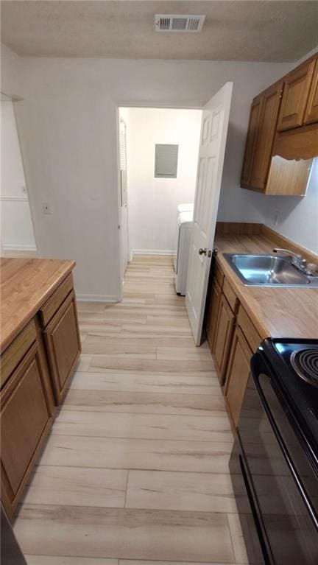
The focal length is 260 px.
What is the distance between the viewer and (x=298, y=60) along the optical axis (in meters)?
2.16

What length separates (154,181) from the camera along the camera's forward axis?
429cm

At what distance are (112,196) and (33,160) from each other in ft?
2.82

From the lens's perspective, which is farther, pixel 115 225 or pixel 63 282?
pixel 115 225

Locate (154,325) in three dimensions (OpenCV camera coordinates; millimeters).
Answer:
(-43, 452, 2715)

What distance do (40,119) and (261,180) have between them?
7.00 feet

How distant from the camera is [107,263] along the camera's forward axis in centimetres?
301

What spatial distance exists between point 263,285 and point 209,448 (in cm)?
104

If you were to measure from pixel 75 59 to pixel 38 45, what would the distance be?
317 mm

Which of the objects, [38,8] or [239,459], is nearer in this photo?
[239,459]

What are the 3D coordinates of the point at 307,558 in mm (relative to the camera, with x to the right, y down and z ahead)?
(389, 725, 673)

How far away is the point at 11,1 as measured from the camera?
1.51 m

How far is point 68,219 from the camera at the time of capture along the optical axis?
2826mm

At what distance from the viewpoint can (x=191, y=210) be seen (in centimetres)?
360

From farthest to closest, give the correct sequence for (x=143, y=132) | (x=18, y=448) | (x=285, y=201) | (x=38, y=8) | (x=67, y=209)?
1. (x=143, y=132)
2. (x=67, y=209)
3. (x=285, y=201)
4. (x=38, y=8)
5. (x=18, y=448)

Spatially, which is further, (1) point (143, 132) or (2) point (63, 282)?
(1) point (143, 132)

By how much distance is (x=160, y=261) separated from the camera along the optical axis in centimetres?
443

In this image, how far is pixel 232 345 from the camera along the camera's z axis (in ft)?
5.34

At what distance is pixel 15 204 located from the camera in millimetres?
4422

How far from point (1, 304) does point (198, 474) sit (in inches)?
54.8

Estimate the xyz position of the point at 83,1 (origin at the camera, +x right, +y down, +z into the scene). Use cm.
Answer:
(-44, -165, 151)

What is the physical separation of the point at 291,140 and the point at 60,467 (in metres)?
2.39

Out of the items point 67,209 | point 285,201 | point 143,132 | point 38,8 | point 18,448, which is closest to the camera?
point 18,448
